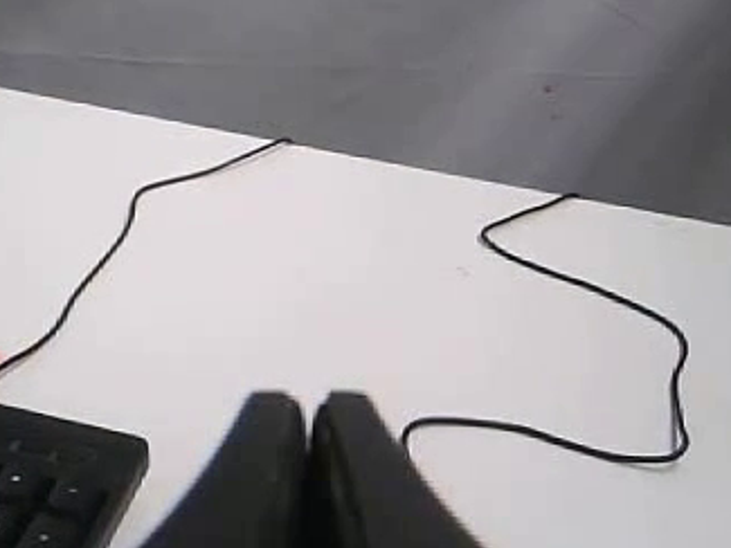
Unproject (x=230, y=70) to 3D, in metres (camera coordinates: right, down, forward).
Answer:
(-0.147, -0.221, 1.189)

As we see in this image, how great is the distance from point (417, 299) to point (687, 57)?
2.343 ft

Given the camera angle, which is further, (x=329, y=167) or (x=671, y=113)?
(x=671, y=113)

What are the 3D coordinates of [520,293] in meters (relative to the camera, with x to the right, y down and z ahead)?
(0.080, 0.010, 0.585)

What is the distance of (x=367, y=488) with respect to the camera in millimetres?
94

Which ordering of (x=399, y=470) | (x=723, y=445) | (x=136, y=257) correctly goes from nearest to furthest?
(x=399, y=470) < (x=723, y=445) < (x=136, y=257)

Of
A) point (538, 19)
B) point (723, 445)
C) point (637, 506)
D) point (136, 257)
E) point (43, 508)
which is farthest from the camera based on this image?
point (538, 19)

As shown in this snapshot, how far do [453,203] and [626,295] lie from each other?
4.85 inches

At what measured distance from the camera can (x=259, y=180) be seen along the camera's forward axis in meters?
0.66

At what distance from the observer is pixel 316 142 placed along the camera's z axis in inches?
48.13

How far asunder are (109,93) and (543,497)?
0.89 metres

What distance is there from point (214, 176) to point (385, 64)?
56.0 cm

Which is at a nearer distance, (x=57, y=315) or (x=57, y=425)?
(x=57, y=425)

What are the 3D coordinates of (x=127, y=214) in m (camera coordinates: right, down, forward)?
(-0.130, -0.032, 0.596)

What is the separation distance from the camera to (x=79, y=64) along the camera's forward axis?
1.19 metres

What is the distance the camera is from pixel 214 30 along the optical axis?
46.04 inches

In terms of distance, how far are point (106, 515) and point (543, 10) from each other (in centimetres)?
89.7

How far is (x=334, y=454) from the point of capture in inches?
3.95

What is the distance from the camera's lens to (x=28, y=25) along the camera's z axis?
46.32 inches

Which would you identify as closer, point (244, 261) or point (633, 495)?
point (633, 495)

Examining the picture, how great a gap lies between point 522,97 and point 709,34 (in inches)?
7.65

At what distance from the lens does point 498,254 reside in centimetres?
62.1

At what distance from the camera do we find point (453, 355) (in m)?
0.52
